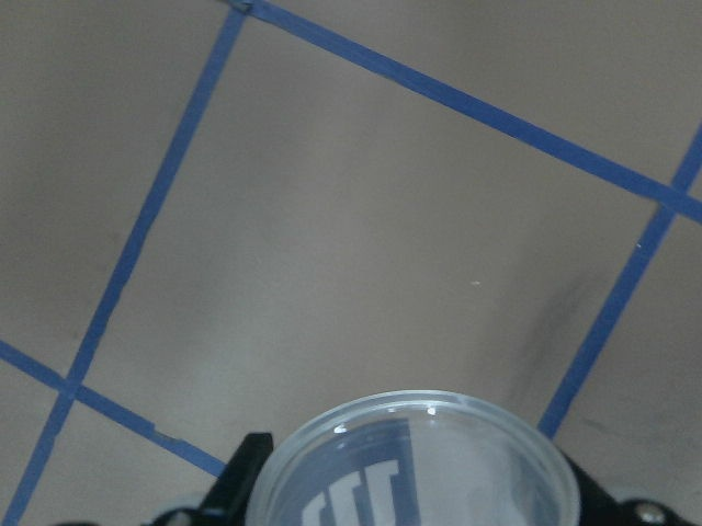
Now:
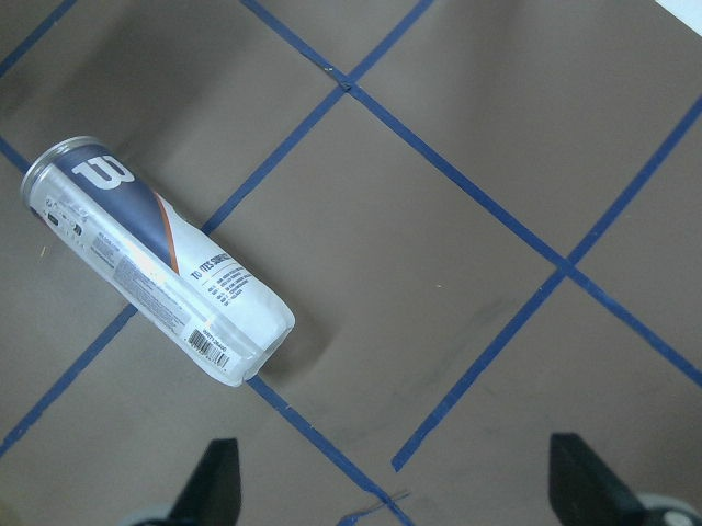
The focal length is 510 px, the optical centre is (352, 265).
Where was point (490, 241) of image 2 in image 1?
[542, 192]
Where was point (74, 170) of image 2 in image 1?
out of view
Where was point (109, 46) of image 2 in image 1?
out of view
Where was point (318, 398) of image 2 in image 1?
hidden
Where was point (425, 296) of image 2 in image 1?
[459, 303]
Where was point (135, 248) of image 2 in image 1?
out of view
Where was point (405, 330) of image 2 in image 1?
[442, 361]
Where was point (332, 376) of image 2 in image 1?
hidden
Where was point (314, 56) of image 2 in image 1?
out of view
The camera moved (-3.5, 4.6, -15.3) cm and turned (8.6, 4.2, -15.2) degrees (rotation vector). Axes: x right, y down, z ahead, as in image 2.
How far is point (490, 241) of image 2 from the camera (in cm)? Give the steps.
Match in image 1: (542, 192)
Lens distortion: small
With the camera's turn undone = (542, 192) rotated by (-8.6, -4.2, 15.2) degrees = (502, 315)
Disparity in y = 315 - 241 = 74 px
Pixels from centre = 315 - 265 = 50 px
Depth = (focal length · move down - pixels from centre · move ahead) / disparity = (510 · 4.6 - 50 · (-15.3)) / 74 = (2346 - (-765)) / 74 = 3111 / 74 = 42.0 cm
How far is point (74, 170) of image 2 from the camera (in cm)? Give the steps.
Match in image 1: out of view, so can't triangulate
Estimated depth ≈ 35.9 cm
